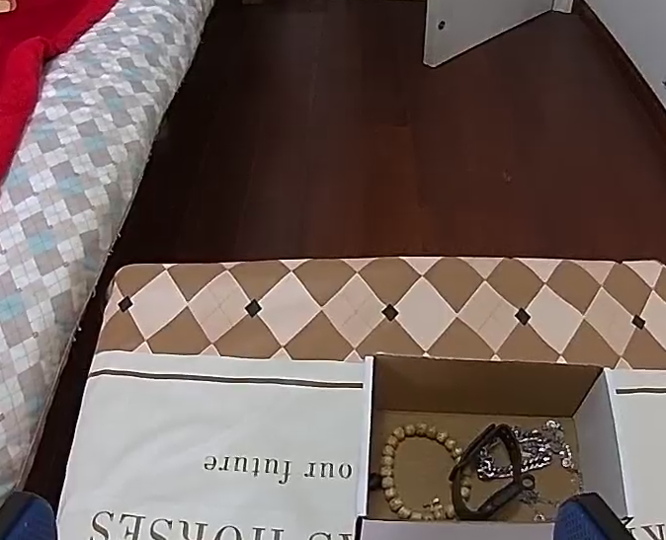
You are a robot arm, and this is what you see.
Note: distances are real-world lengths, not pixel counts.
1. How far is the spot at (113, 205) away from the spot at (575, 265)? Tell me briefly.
Just about 20.4 inches.
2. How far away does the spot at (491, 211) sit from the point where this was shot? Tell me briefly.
Maybe 51.0 inches.
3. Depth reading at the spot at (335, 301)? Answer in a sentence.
The camera is 21.4 inches from the spot at (335, 301).
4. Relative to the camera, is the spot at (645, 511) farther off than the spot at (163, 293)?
Nope
